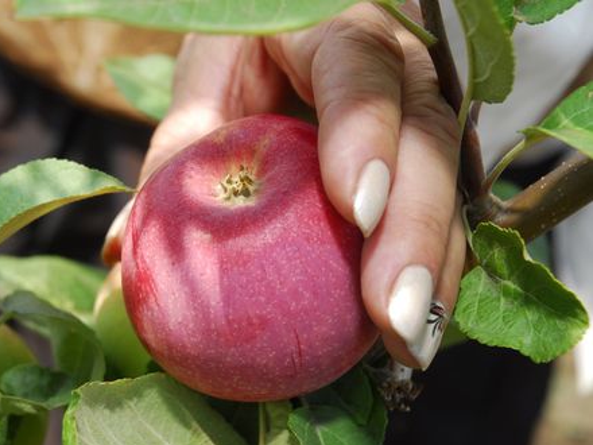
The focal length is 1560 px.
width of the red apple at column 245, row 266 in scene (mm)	66
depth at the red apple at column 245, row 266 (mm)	368
